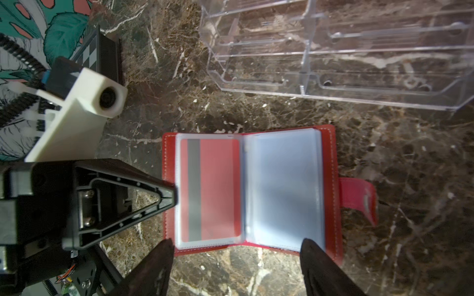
Q: Where is the facing sleeves at column 282, row 189 left-right relative to the gripper fingers, and how far?
A. 4.4cm to the right B. 4.4cm to the left
A: A.
Q: Tell me how much farther the gripper must advance to line up with the facing sleeves at column 282, row 189.
A. 5.8cm B. 3.8cm
A: A.
